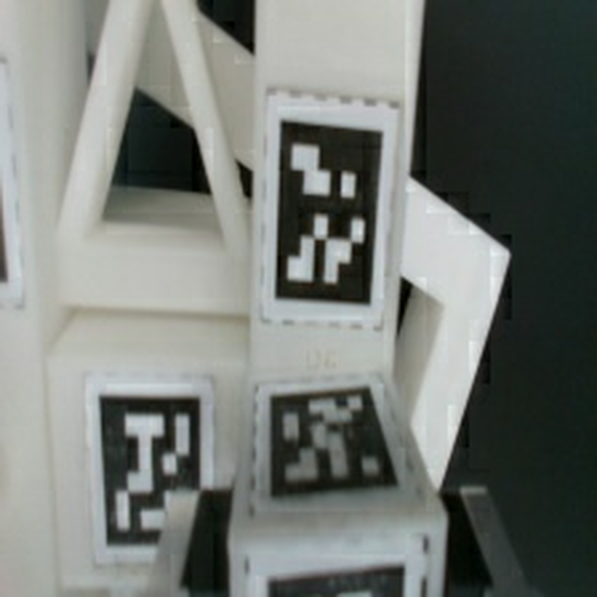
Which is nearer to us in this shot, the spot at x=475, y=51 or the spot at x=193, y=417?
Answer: The spot at x=193, y=417.
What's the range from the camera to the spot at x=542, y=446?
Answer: 8.5 inches.
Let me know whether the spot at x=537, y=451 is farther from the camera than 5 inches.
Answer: Yes.
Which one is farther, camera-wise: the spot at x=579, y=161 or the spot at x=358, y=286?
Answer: The spot at x=579, y=161.
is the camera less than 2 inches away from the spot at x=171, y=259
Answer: No.
